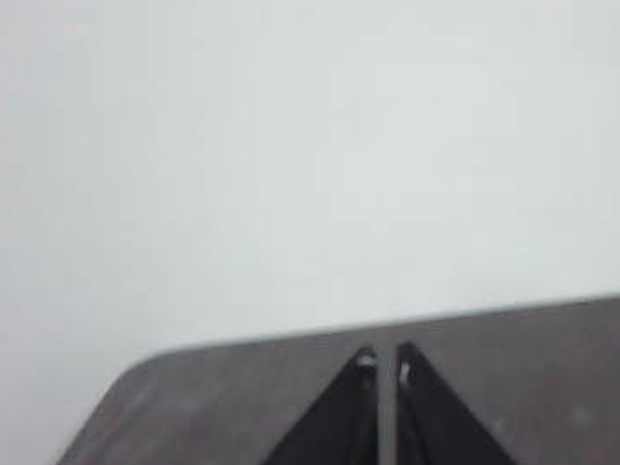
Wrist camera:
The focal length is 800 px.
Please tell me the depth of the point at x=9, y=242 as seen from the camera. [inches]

34

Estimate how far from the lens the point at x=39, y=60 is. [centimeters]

78

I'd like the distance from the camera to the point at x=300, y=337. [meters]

0.85

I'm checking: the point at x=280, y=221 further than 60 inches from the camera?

No.

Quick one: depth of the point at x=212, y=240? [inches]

33

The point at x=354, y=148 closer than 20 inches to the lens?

No.

